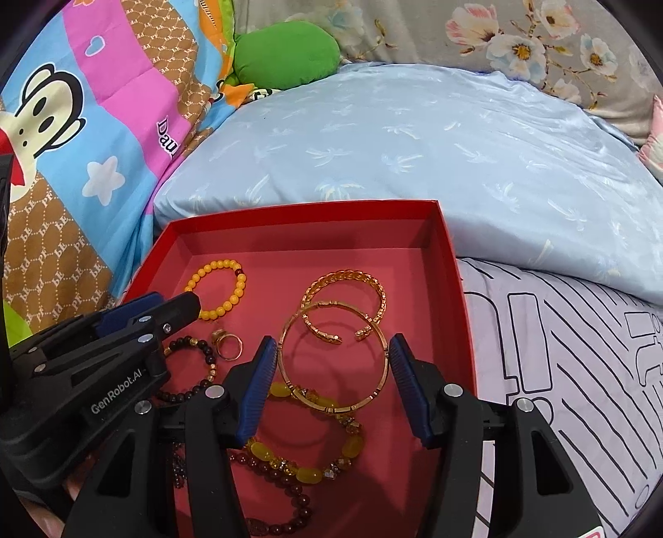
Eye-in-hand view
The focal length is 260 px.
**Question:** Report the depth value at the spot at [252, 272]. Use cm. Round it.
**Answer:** 21 centimeters

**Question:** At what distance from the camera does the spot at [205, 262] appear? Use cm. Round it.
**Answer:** 23 centimeters

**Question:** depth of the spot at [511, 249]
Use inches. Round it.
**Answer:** 7 inches

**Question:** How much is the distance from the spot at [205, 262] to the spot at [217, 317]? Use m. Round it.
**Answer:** 0.07 meters

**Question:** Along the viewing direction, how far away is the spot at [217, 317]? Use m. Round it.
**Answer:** 0.19 meters

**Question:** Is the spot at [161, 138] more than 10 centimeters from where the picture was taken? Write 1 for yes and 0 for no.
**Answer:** 1

